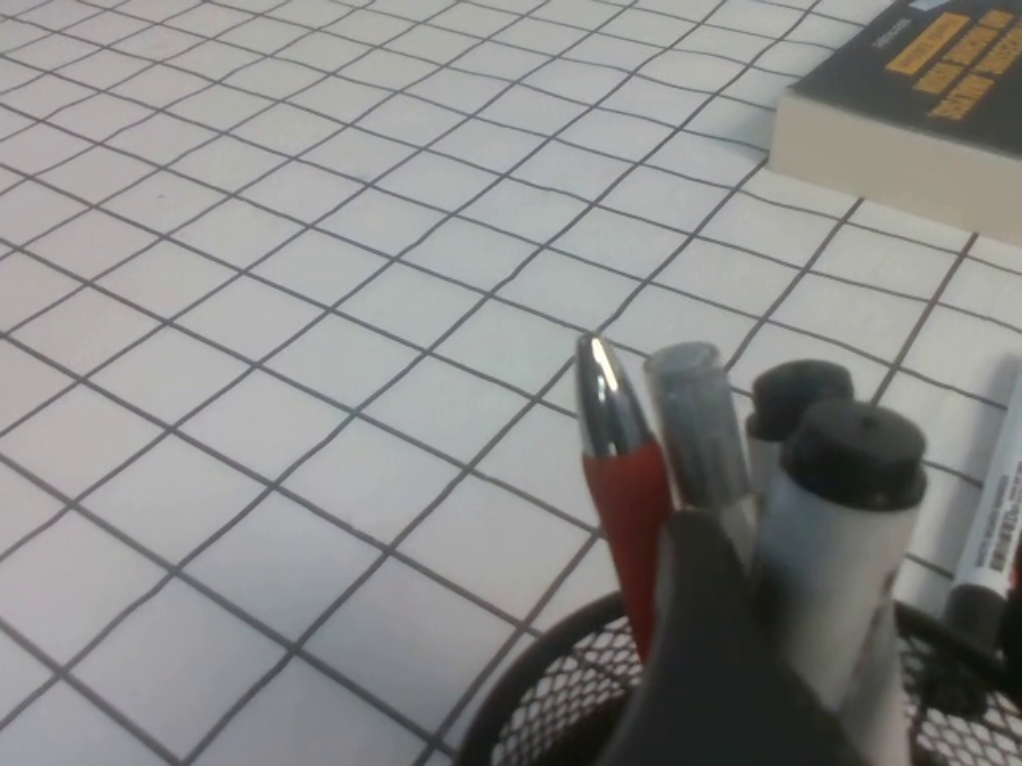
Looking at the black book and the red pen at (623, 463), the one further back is the black book.
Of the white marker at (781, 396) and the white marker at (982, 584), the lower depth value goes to the white marker at (781, 396).
